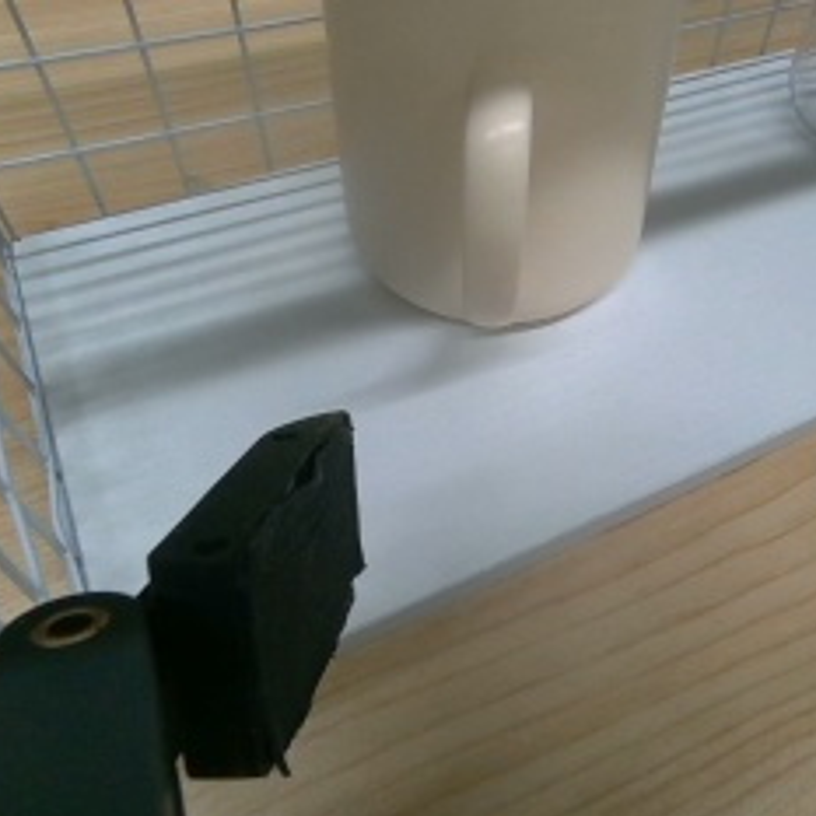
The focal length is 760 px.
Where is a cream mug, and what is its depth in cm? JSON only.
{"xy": [499, 96], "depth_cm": 13.5}
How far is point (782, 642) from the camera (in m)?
0.18
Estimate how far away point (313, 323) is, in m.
0.20
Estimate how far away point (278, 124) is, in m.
0.28
